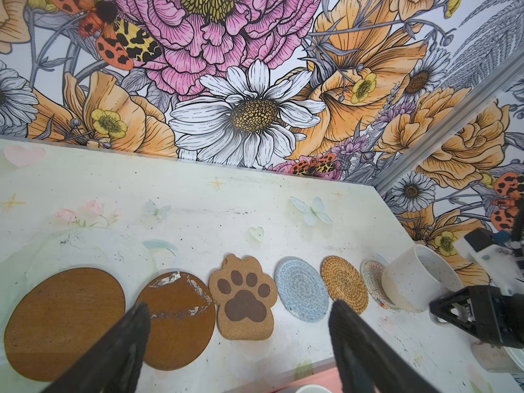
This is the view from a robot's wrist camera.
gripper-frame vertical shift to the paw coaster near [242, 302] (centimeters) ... down 21.2
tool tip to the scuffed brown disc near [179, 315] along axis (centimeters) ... 13.0
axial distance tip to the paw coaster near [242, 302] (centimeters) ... 17.0
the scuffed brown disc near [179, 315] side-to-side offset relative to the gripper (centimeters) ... left 8.4
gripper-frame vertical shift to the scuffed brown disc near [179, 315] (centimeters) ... down 18.5
